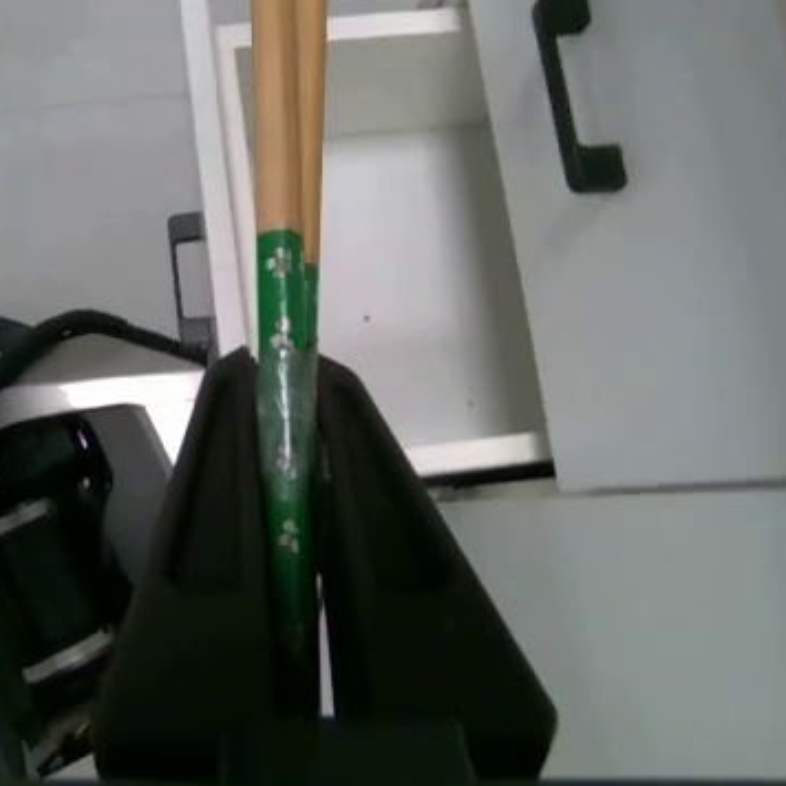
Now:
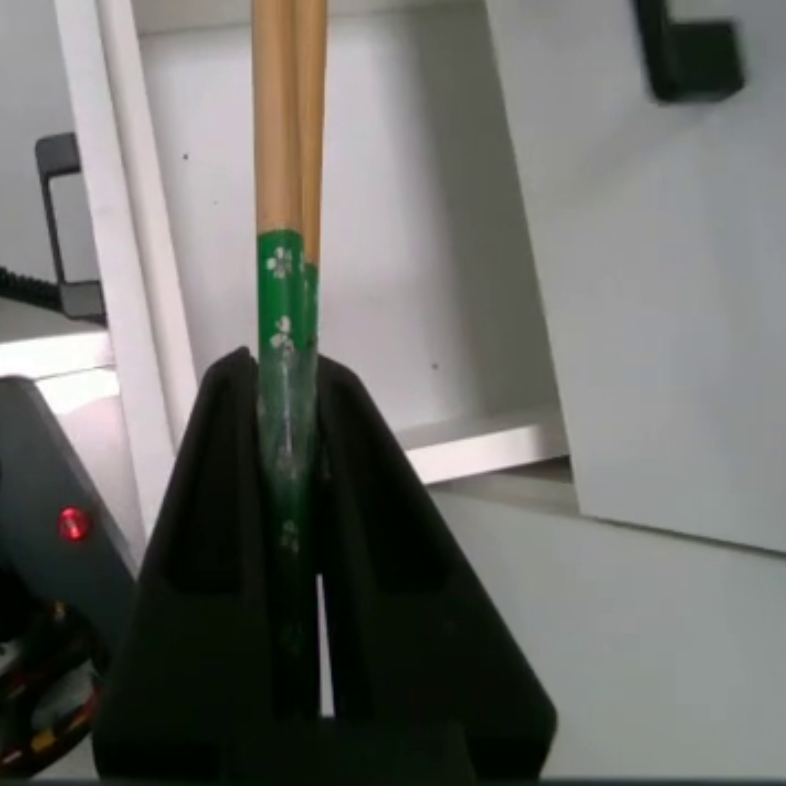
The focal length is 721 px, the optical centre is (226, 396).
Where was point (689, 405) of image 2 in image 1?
[613, 397]
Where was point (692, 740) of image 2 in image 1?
[627, 656]
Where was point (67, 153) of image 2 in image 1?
[191, 226]
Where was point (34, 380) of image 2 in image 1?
[145, 407]
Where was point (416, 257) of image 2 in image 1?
[457, 317]
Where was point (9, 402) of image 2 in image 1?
[123, 426]
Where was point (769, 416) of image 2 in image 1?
[652, 397]
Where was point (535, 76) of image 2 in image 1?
[521, 177]
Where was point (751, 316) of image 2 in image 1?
[640, 331]
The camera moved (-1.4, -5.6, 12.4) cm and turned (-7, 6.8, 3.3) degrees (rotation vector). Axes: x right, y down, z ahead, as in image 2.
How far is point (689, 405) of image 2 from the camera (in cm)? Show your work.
Match in image 1: (613, 397)
Lens distortion: small
Corrected for the turn = (613, 397) rotated by (7, -6.8, -3.3) degrees = (509, 292)
Parallax in x = 509 - 689 = -180 px
Pixels from centre = 509 - 226 = 283 px
Depth = (focal length × move right - pixels from centre × move ahead) / parallax = (721 × (-1.4) - 283 × 12.4) / (-180) = (-1009.4 - 3509.2) / (-180) = -4518.6 / (-180) = 25.1 cm
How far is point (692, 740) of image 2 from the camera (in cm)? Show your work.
Match in image 1: (627, 656)
Lens distortion: small
Corrected for the turn = (627, 656) rotated by (7, -6.8, -3.3) degrees = (521, 530)
Parallax in y = 530 - 740 = -210 px
Pixels from centre = 530 - 396 = 134 px
Depth = (focal length × move down - pixels from centre × move ahead) / parallax = (721 × (-5.6) - 134 × 12.4) / (-210) = (-4037.6 - 1661.6) / (-210) = -5699.2 / (-210) = 27.1 cm
